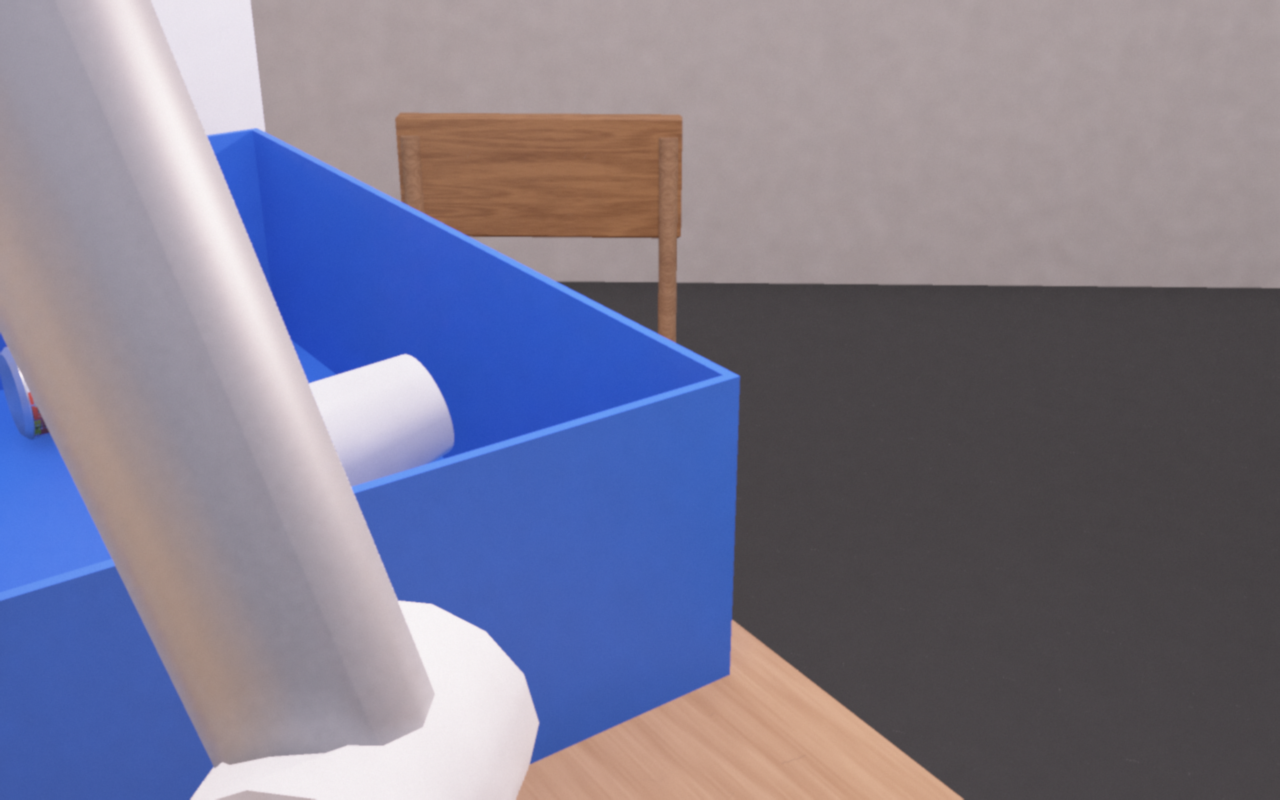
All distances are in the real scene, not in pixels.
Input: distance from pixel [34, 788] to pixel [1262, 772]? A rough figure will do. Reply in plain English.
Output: The Euclidean distance from pixel [34, 788] to pixel [1262, 772] measures 1892 mm.
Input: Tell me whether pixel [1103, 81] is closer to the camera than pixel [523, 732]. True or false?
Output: false
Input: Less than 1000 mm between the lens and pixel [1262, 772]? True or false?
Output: false
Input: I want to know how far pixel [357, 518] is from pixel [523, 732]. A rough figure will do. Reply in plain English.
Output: In the real scene, pixel [357, 518] and pixel [523, 732] are separated by 84 mm, point to point.
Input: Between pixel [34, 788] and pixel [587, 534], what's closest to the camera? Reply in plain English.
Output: Of pixel [34, 788] and pixel [587, 534], the shallower in depth is pixel [34, 788].
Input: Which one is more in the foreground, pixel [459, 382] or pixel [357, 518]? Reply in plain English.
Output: Of pixel [459, 382] and pixel [357, 518], the lower depth value goes to pixel [357, 518].
